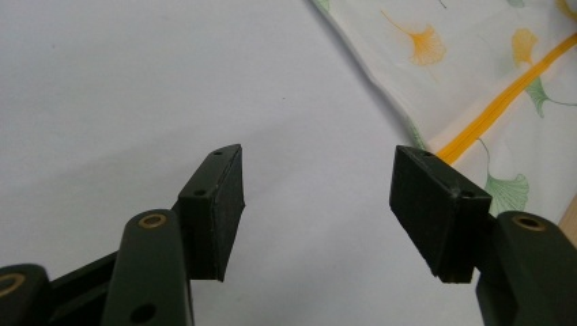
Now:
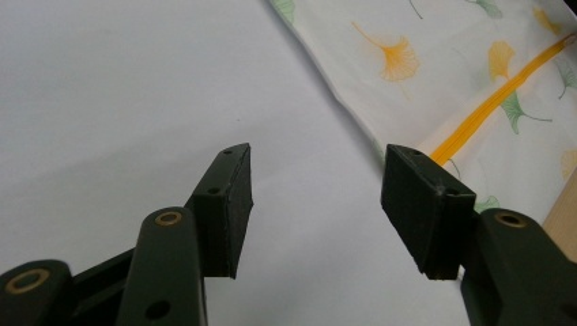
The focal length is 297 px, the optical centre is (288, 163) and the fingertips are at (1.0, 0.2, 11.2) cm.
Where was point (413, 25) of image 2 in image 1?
[438, 14]
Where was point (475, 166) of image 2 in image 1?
[503, 146]
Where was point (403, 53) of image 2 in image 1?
[430, 40]
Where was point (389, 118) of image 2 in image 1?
[420, 99]
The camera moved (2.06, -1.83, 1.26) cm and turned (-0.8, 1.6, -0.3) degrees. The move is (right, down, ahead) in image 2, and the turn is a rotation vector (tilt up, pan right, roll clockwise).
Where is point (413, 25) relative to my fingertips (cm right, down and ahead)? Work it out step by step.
In image 1: (438, 14)
Lens distortion: small
With the camera's turn undone = (438, 14) rotated by (0.8, -1.6, 0.3) degrees = (430, 12)
Shift in x = 430 - 413 = 17 px
Pixels from centre = 430 - 288 = 142 px
Depth = (focal length * move right - pixels from centre * move ahead) / shift = (297 * 2.06 - 142 * 1.26) / 17 = (611.82 - 178.92) / 17 = 432.9 / 17 = 25.5 cm
Right of the camera: about 10.8 cm
Down from the camera: about -12.0 cm
Offset = (right, down, depth) - fingertips = (10.8, -12.0, 25.5) - (1.0, 0.2, 11.2) = (9.8, -12.2, 14.3) cm
Is that point where the fingertips would close? no
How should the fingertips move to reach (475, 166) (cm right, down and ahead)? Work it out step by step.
In image 1: (503, 146)
Lens distortion: small
With the camera's turn undone = (503, 146) rotated by (0.8, -1.6, 0.3) degrees = (491, 143)
Shift in y = 143 - 166 = -23 px
Pixels from centre = 143 - 163 = -20 px
Depth = (focal length * move down - pixels from centre * move ahead) / shift = (297 * (-1.83) - (-20) * 1.26) / (-23) = (-543.51 - (-25.2)) / (-23) = -518.31 / (-23) = 22.5 cm
Right of the camera: about 14.3 cm
Down from the camera: about 0.2 cm
Offset = (right, down, depth) - fingertips = (14.3, 0.2, 22.5) - (1.0, 0.2, 11.2) = (13.3, 0.0, 11.3) cm
Is that point where the fingertips would close? no
